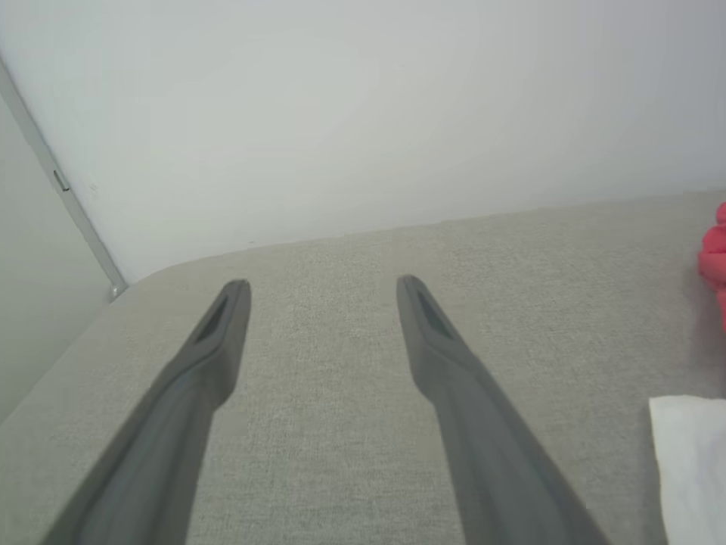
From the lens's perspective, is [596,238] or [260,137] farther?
[260,137]

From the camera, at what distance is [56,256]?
56.4 cm

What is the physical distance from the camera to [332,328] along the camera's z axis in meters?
0.30

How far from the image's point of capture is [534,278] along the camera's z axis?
321 mm

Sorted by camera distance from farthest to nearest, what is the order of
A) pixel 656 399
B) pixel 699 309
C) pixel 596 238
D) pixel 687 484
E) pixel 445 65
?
pixel 445 65
pixel 596 238
pixel 699 309
pixel 656 399
pixel 687 484

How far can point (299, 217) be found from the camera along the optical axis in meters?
0.64

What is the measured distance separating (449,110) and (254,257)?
35.3 cm

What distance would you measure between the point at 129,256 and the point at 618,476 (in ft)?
2.53

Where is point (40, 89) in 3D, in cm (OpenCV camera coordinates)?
(-49.7, -28.2, 51.5)

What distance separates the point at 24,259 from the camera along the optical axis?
1.667ft

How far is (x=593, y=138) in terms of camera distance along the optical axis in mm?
562

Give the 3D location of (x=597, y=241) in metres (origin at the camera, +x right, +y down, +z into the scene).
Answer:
(0.220, -0.029, 0.357)

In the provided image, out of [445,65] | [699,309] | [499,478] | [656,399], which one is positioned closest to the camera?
[499,478]

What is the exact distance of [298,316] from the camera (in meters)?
0.33

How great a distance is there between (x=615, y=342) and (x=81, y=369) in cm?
43.5

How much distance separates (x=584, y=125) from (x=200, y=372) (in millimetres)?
647

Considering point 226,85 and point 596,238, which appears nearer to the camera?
point 596,238

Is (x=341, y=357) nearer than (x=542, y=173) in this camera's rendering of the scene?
Yes

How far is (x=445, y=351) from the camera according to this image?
0.08 metres

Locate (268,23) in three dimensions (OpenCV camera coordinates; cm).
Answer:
(-13.0, -34.1, 48.3)

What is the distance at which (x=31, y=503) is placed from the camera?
0.21 meters

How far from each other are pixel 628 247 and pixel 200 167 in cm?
58.6

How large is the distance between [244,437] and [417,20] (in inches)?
20.90
